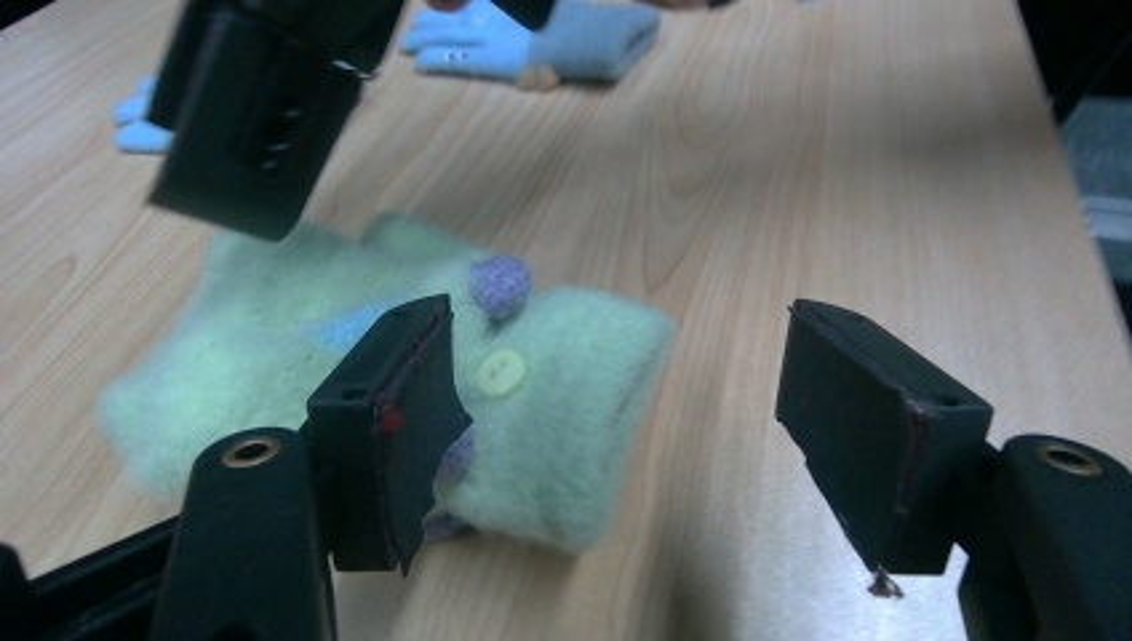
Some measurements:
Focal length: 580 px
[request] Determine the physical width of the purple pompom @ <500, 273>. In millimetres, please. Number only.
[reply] 12
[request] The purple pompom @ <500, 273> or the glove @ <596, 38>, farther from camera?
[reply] glove
